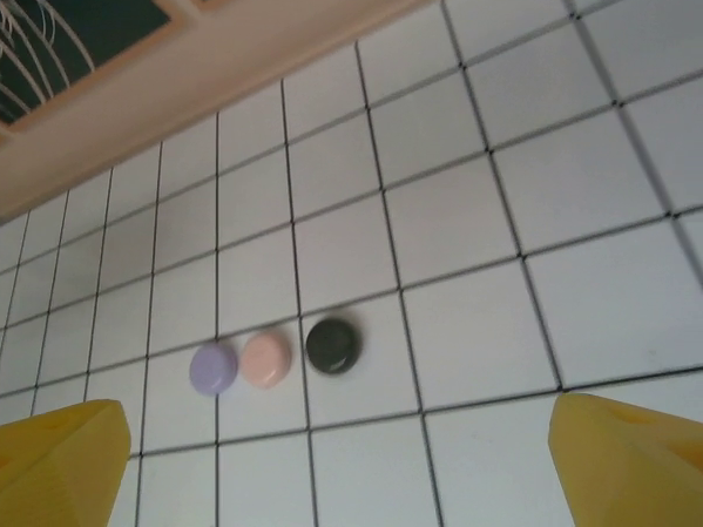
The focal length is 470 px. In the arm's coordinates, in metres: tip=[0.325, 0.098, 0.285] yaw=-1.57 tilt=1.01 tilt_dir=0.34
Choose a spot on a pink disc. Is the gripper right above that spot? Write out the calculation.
Pink disc: pixel (265, 357)
Going straight down, the gripper lands at: (530, 458)
Offset right in the image: about -0.203 m
Offset up in the image: about 0.089 m
Image right, in the arm's axes = (cos(yaw), sin(yaw)) = (cos(-1.57), sin(-1.57)) = (0.001, -1.000)
Image up, in the arm's axes = (-sin(yaw), cos(yaw)) = (1.000, 0.001)
Move = offset right * image right + offset up * image up = -0.203 * (0.001, -1.000) + 0.089 * (1.000, 0.001) = (0.089, 0.203) m
Target = tip + move = (0.325, 0.098) + (0.089, 0.203) = (0.414, 0.301) m
Length of the move = sqrt(0.089^2 + 0.203^2) = 0.222 m
Lined up (within 0.02 m)? 0.222 >= 0.02, so no
